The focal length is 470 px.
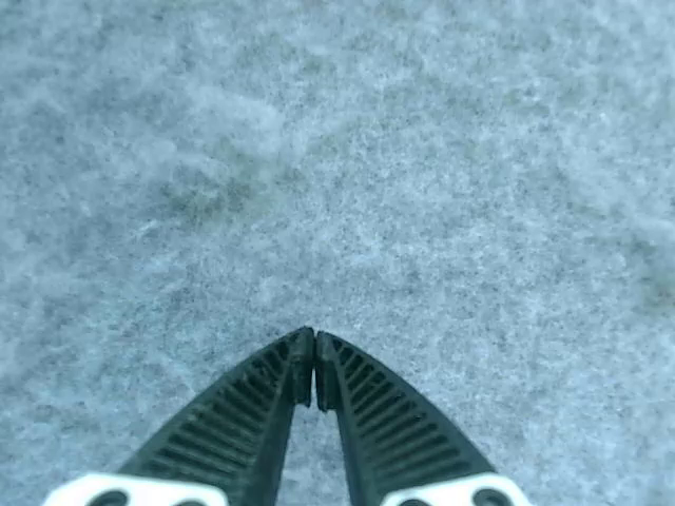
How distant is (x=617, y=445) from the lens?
0.427 ft

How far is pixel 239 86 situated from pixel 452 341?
0.328 feet

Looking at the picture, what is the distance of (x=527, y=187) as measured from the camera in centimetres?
14.1

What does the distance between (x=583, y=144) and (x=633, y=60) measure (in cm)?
3.2

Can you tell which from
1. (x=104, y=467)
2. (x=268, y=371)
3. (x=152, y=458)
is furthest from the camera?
(x=104, y=467)

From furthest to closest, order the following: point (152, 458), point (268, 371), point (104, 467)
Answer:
point (104, 467)
point (268, 371)
point (152, 458)

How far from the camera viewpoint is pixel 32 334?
0.136 meters

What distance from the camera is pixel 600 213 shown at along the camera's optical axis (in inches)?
5.49

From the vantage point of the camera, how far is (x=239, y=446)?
84mm

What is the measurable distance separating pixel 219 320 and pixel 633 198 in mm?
125

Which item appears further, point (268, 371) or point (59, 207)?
point (59, 207)

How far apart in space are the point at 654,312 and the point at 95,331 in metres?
0.159

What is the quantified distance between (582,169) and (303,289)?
9.0 centimetres

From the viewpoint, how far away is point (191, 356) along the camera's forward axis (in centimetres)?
13.5

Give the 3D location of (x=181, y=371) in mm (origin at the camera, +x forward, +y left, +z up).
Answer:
(134, 47, -33)

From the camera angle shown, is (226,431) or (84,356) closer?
(226,431)

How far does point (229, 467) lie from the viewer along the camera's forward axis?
8.0cm

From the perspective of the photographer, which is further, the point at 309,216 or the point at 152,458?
the point at 309,216

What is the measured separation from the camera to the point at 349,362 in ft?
0.362

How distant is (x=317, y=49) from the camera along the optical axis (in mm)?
149

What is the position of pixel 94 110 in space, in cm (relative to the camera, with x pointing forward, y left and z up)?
(14.7, 7.8, 4.4)

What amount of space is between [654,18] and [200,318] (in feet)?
0.547

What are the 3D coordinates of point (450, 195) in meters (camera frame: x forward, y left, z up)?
(0.141, -0.030, 0.017)
